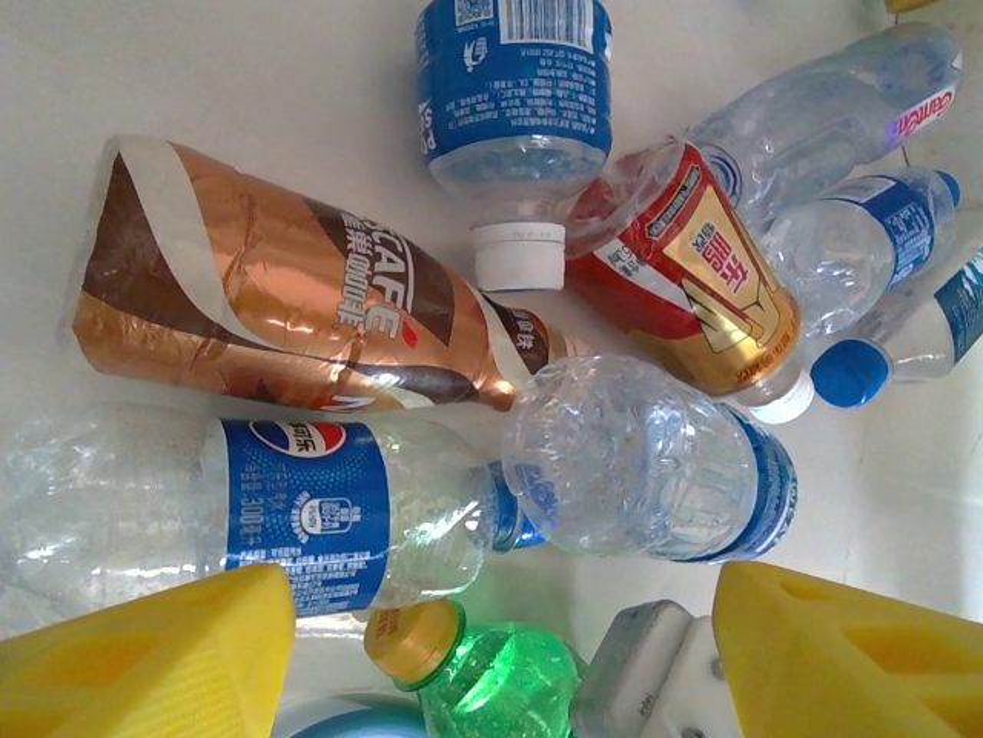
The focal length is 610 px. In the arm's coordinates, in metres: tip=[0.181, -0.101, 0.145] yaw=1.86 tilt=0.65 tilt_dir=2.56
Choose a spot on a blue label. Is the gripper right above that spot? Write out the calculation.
Blue label: at (309, 491)
Going straight down, the gripper lands at: (360, 491)
Offset right in the image ≈ -0.013 m
Offset up in the image ≈ 0.002 m
Image right, in the arm's axes = (cos(yaw), sin(yaw)) = (cos(1.86), sin(1.86)) = (-0.285, 0.958)
Image up, in the arm's axes = (-sin(yaw), cos(yaw)) = (-0.958, -0.285)
Move = offset right * image right + offset up * image up = -0.013 * (-0.285, 0.958) + 0.002 * (-0.958, -0.285) = (0.002, -0.013) m
Goal = tip + move = (0.181, -0.101) + (0.002, -0.013) = (0.183, -0.114) m
Length of the move = sqrt(0.002^2 + (-0.013)^2) = 0.013 m
Lined up (within 0.02 m)? 0.013 < 0.02, so yes
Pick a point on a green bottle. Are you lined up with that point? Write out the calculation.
Green bottle: at (496, 680)
Going straight down, the gripper lands at: (360, 491)
Offset right in the image ≈ 0.047 m
Offset up in the image ≈ -0.072 m
Image right, in the arm's axes = (cos(yaw), sin(yaw)) = (cos(1.86), sin(1.86)) = (-0.285, 0.958)
Image up, in the arm's axes = (-sin(yaw), cos(yaw)) = (-0.958, -0.285)
Move = offset right * image right + offset up * image up = 0.047 * (-0.285, 0.958) + (-0.072) * (-0.958, -0.285) = (0.056, 0.066) m
Goal = tip + move = (0.181, -0.101) + (0.056, 0.066) = (0.237, -0.035) m
Length of the move = sqrt(0.056^2 + 0.066^2) = 0.087 m
Lined up (within 0.02 m)? 0.087 >= 0.02, so no
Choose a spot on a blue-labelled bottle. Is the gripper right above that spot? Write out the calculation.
Blue-labelled bottle: at (513, 91)
Going straight down, the gripper lands at: (360, 491)
Offset right in the image ≈ 0.047 m
Offset up in the image ≈ 0.109 m
Image right, in the arm's axes = (cos(yaw), sin(yaw)) = (cos(1.86), sin(1.86)) = (-0.285, 0.958)
Image up, in the arm's axes = (-sin(yaw), cos(yaw)) = (-0.958, -0.285)
Move = offset right * image right + offset up * image up = 0.047 * (-0.285, 0.958) + 0.109 * (-0.958, -0.285) = (-0.118, 0.014) m
Goal = tip + move = (0.181, -0.101) + (-0.118, 0.014) = (0.063, -0.087) m
Length of the move = sqrt((-0.118)^2 + 0.014^2) = 0.119 m
Lined up (within 0.02 m)? 0.119 >= 0.02, so no
